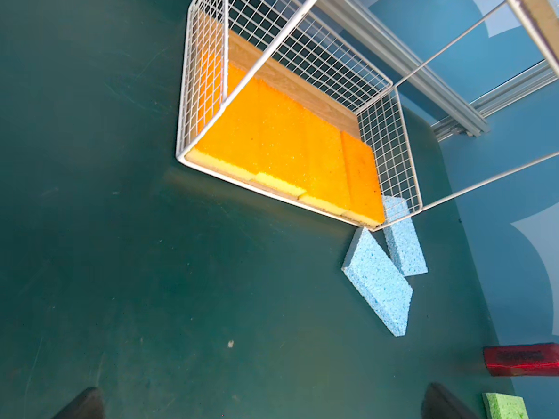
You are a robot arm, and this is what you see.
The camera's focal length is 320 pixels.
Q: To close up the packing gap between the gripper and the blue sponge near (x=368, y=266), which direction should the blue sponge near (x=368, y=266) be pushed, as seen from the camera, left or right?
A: left
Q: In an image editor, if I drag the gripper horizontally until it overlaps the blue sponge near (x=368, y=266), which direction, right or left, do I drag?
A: right
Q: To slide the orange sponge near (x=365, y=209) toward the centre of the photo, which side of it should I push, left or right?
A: right
